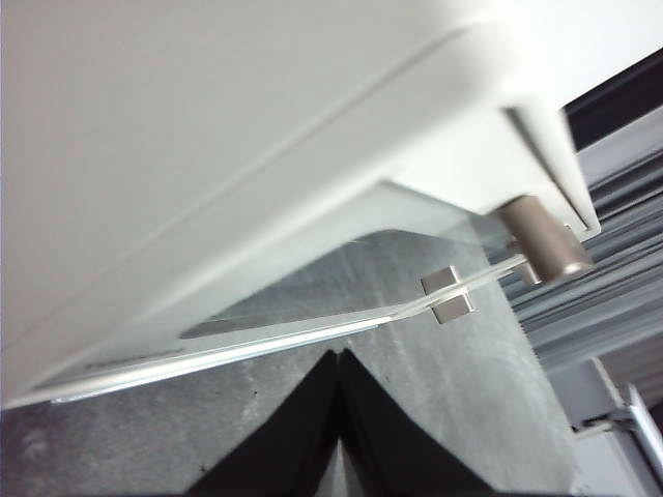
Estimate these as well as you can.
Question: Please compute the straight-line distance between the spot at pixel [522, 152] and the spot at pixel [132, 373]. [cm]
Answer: 15.2 cm

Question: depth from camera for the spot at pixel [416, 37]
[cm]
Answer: 7.5 cm

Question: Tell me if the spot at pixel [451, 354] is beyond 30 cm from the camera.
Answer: yep

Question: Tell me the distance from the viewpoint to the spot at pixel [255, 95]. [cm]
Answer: 9.1 cm

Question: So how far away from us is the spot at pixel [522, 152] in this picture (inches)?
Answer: 4.1 in

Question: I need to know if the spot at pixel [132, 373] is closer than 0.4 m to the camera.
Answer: yep

